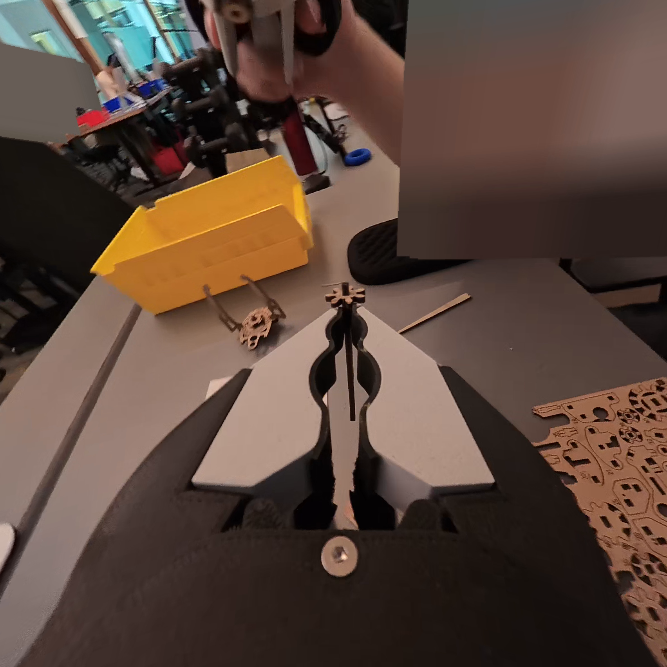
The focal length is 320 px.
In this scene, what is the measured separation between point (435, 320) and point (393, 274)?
0.090 m

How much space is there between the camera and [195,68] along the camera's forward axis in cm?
88.5

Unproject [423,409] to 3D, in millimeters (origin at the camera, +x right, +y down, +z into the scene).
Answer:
(24, 20, 80)

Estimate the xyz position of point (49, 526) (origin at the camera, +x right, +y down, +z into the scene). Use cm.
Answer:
(-26.4, 18.1, 31.0)

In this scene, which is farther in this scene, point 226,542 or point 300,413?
point 300,413

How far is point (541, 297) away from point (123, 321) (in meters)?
0.602

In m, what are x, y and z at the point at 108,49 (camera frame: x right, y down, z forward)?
(-3.274, -4.172, 4.893)

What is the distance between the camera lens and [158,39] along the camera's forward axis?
4852 mm

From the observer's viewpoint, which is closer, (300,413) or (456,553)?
(456,553)

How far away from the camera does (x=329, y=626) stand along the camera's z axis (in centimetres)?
4.3

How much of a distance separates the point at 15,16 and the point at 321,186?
268.86 inches

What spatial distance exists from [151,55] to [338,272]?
6.660 meters

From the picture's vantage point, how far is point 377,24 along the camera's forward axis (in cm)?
160.0

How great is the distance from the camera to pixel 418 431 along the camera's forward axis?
0.074 meters

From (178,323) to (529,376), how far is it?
0.458 meters

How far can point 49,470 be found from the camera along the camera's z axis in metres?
0.361

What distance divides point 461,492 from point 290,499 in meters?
0.037

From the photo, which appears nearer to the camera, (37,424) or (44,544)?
(44,544)

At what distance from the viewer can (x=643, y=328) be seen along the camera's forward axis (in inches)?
15.47

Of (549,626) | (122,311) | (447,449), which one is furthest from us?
(122,311)

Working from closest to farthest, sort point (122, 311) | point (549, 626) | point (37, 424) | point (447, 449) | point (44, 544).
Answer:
1. point (549, 626)
2. point (447, 449)
3. point (44, 544)
4. point (37, 424)
5. point (122, 311)

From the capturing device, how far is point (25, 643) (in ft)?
0.807

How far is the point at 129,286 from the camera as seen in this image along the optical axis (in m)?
0.472
